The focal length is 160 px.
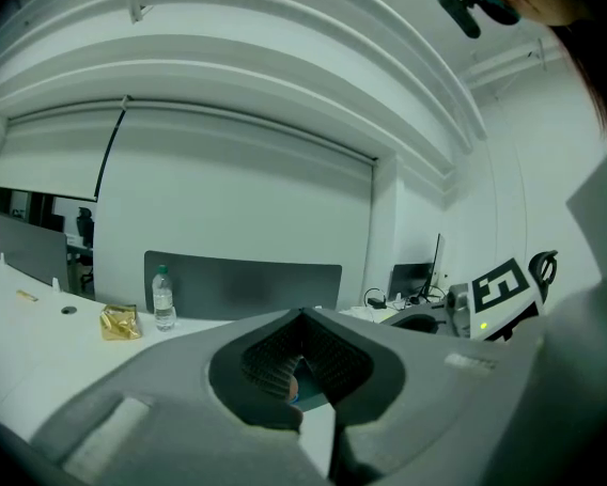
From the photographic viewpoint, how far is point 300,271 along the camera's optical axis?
68.4cm

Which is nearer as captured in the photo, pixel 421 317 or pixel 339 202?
pixel 421 317

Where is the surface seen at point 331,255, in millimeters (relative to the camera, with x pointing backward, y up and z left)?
(-1073, -87, -190)

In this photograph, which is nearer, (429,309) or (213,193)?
(429,309)

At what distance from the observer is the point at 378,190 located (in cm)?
114.0

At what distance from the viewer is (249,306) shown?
0.611 meters

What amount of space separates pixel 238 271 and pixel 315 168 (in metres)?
0.788

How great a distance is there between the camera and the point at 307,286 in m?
0.704

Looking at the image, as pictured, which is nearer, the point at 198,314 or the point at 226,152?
the point at 198,314

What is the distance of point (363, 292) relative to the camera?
1.183m

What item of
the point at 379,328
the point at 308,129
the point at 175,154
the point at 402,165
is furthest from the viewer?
the point at 402,165

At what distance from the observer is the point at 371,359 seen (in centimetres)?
4.9

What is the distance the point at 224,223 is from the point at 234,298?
40.9 cm

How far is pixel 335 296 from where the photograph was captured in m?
0.773

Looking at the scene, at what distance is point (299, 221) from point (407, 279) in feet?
2.855

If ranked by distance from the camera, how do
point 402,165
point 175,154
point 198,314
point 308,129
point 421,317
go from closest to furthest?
point 421,317, point 198,314, point 175,154, point 308,129, point 402,165

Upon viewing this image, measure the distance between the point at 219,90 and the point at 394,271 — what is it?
147.2cm

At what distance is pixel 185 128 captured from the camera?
2.133ft

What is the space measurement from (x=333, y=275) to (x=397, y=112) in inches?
47.66

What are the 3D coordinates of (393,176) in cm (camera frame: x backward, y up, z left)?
(-103.1, 47.9, -66.6)

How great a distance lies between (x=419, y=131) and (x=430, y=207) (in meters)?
0.713

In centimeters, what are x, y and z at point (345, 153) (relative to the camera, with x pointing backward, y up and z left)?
(-105.7, 65.8, -31.2)

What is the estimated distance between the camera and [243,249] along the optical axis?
2.776 feet
